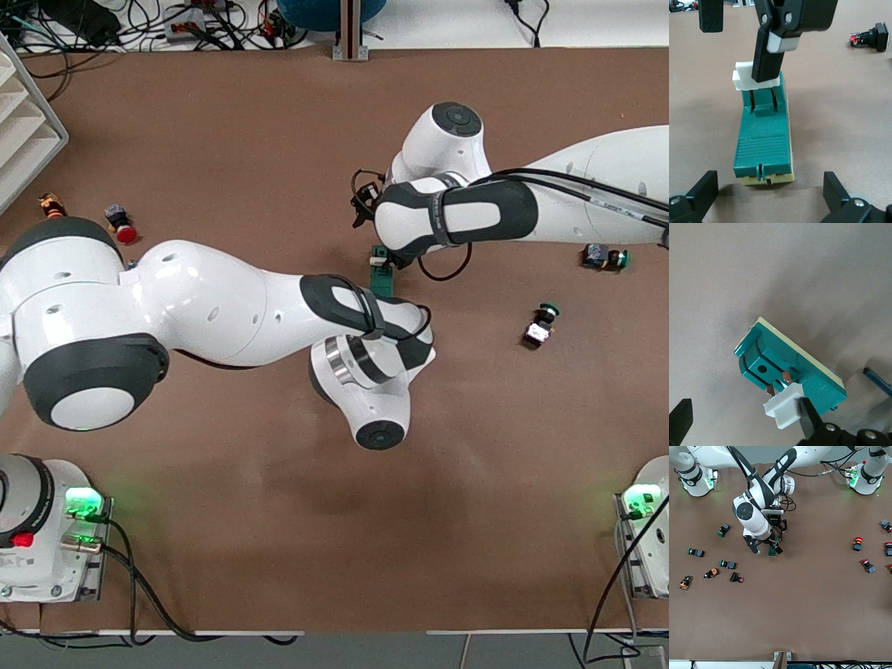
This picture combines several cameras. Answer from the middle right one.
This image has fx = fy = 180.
Query: How far would my fingertips travel in a straight line to get to the white handle at 786,406? Report lengths in millimetres.
Result: 38
